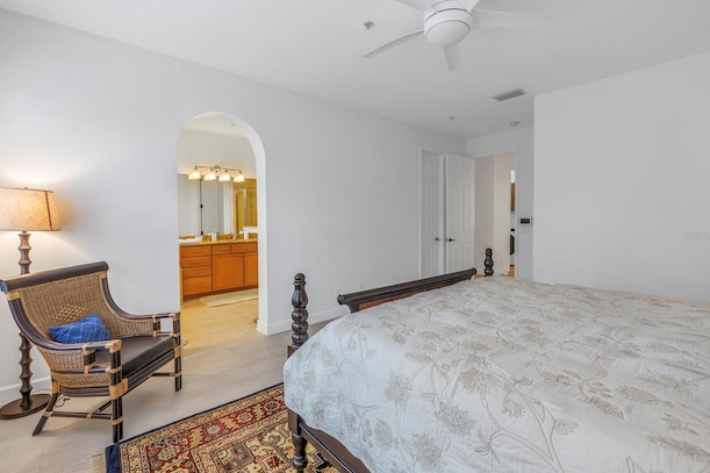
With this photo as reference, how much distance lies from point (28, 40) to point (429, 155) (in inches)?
182

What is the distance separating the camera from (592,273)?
3.50m

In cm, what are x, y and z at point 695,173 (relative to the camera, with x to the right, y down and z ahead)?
(300, -55, 292)

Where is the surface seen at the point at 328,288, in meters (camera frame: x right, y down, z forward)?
(-0.33, 0.65, 4.05)

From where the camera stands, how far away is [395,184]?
475cm

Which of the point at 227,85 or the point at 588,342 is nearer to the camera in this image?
the point at 588,342

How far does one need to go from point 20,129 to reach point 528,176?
576 centimetres

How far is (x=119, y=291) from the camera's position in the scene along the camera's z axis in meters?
2.68

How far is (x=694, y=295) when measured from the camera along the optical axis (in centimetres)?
294

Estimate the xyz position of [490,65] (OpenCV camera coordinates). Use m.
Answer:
(1.26, -1.59, 3.06)

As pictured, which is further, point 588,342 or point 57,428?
point 57,428

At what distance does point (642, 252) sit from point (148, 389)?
4485 millimetres

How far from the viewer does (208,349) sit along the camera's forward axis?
3.13 m

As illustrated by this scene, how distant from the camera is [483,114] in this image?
14.7ft

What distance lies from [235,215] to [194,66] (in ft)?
10.2

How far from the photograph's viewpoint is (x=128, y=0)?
2150 mm

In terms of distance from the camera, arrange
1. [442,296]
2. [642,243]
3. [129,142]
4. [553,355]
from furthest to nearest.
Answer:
1. [642,243]
2. [129,142]
3. [442,296]
4. [553,355]

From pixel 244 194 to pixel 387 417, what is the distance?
5.36m

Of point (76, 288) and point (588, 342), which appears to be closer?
point (588, 342)

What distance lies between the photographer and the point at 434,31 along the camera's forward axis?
6.35 feet

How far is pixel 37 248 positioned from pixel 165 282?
88 centimetres

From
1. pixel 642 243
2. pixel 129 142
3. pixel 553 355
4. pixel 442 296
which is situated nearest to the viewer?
pixel 553 355

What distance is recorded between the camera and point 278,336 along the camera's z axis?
11.4ft
